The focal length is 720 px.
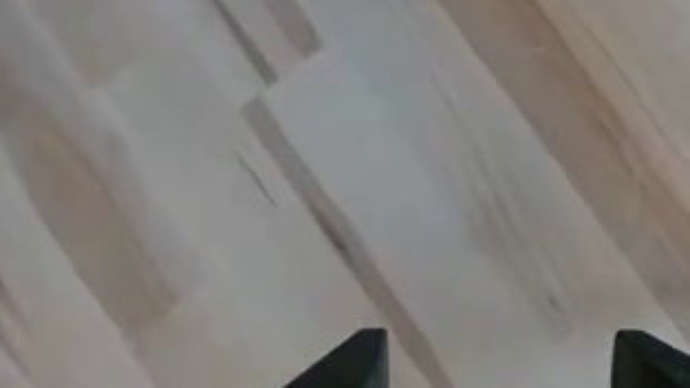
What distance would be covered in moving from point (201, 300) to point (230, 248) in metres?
0.024

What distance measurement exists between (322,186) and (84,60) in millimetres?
109

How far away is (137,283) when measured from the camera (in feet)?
0.956

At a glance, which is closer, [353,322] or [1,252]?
[353,322]

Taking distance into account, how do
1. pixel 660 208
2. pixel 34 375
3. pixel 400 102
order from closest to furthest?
pixel 660 208 → pixel 400 102 → pixel 34 375

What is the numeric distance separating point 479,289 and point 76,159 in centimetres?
16.8

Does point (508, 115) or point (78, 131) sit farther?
point (78, 131)

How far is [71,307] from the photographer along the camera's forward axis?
0.296 m

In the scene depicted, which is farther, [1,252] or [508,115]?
[1,252]

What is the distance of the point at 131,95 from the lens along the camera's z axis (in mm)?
297

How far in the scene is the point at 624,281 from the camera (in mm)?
252

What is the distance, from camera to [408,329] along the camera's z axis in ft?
0.878

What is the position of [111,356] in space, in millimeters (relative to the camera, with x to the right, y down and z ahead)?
(-91, 64, 291)

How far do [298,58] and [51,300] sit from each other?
137 mm

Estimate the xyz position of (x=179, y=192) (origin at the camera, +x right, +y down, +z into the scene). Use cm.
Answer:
(-6.3, 0.0, 29.0)

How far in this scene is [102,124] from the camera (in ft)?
0.981

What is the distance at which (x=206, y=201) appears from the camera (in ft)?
0.945

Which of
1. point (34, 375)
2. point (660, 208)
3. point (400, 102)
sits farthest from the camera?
point (34, 375)

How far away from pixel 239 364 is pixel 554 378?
4.76 inches

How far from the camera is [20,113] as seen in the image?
307mm

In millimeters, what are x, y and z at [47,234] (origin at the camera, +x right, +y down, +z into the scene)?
(-117, 17, 301)

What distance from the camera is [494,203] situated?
26.4cm

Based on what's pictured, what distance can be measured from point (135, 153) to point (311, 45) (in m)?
0.082
